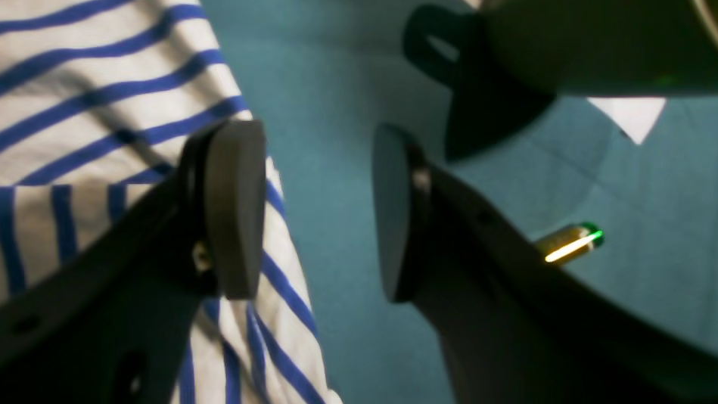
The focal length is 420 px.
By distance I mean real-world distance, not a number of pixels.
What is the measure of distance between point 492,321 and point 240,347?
0.397ft

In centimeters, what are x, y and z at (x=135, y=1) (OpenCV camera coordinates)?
(-8.1, -7.3, 13.8)

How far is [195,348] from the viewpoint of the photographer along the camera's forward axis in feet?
0.53

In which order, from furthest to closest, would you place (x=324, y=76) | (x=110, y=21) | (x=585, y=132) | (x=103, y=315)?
(x=585, y=132) → (x=324, y=76) → (x=110, y=21) → (x=103, y=315)

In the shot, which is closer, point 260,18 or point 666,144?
point 260,18

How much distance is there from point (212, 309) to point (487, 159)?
14.2cm

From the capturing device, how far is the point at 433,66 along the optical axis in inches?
7.53

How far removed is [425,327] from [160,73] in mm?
161

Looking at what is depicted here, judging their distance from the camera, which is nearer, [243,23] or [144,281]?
[144,281]

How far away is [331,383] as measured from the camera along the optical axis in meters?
0.19

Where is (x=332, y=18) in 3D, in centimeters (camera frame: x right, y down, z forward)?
(-1.1, -7.8, 17.1)

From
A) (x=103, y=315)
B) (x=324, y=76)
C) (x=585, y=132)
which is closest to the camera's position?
(x=103, y=315)

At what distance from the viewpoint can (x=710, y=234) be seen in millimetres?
270

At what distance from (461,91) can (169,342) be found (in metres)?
0.17

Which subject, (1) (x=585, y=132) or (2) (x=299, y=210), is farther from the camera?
(1) (x=585, y=132)

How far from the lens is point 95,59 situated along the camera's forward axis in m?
0.14

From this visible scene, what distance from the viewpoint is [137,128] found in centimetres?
14.1

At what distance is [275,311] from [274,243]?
0.085 feet

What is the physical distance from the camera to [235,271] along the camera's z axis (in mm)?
89

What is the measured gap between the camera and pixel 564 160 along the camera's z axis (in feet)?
0.73

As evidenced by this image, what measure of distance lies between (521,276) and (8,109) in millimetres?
163

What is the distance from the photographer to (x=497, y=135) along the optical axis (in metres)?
0.21

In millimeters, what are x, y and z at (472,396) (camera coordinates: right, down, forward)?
(20, 36, 81)
